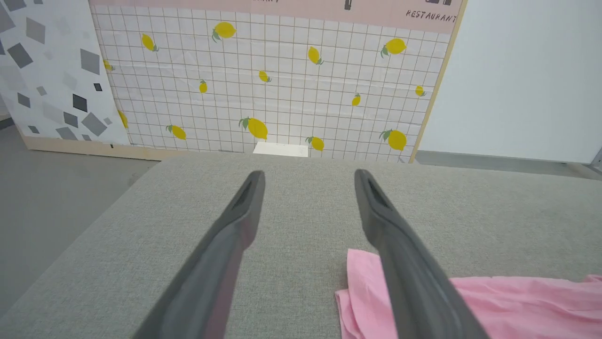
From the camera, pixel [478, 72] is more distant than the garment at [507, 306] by 725 millimetres.
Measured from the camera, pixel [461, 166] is 1110 millimetres away.
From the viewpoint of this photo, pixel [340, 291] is 227 millimetres away.
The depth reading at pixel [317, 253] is 266 millimetres.
